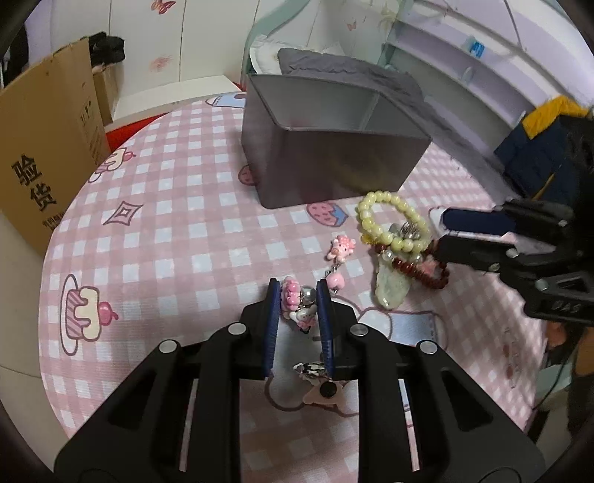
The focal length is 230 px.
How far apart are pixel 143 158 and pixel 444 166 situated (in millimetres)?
381

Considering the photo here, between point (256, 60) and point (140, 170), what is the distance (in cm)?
117.4

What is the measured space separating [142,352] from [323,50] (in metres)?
1.678

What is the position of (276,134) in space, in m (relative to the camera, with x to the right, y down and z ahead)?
(-0.012, -0.051, 0.116)

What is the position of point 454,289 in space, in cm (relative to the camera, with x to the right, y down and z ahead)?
(13.4, 5.2, 15.9)

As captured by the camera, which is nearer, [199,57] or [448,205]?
[448,205]

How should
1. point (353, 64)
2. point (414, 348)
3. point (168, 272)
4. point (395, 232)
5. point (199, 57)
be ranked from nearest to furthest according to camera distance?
point (414, 348) < point (168, 272) < point (395, 232) < point (199, 57) < point (353, 64)

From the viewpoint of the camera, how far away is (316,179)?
0.507 ft

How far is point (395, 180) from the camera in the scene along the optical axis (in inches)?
7.65

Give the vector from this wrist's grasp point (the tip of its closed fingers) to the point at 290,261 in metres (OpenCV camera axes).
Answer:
(-0.005, -0.014, 0.013)

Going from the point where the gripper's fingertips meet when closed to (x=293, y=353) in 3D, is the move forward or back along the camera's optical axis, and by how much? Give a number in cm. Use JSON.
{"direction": "back", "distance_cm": 2.0}

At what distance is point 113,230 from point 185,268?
66mm

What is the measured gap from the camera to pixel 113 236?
0.119 m

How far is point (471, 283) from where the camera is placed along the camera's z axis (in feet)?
0.550

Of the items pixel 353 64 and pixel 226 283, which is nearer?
pixel 226 283

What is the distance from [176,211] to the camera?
0.144 m

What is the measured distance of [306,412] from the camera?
9.2cm

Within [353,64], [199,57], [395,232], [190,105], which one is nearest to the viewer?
[395,232]

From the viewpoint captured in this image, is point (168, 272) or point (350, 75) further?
point (350, 75)

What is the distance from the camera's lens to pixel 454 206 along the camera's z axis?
9.09 inches

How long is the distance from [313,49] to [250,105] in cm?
149.0

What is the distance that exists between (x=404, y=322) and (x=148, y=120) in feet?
3.563

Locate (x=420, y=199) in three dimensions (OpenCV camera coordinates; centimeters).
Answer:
(12.8, -3.1, 21.7)

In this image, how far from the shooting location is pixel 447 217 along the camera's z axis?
0.142 metres

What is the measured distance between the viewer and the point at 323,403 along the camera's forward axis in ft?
0.314

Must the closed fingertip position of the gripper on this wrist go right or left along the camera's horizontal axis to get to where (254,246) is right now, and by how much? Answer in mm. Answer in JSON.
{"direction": "left", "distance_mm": 27}

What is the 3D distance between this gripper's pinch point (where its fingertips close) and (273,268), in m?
0.020
